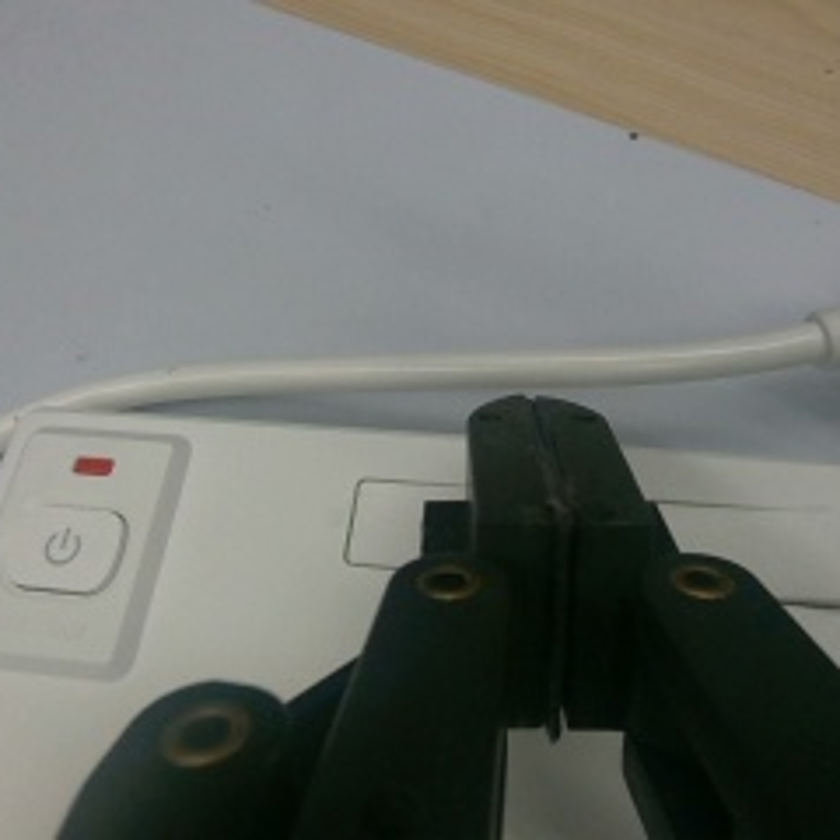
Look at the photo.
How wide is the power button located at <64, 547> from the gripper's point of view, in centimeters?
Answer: ~1.3 cm.
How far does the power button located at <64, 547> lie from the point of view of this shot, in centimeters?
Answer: ~11.8 cm.
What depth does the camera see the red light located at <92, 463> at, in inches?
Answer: ~4.9 in.
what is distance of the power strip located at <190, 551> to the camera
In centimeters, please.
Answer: ~11.8 cm.
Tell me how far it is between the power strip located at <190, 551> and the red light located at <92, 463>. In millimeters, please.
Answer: ~24 mm.
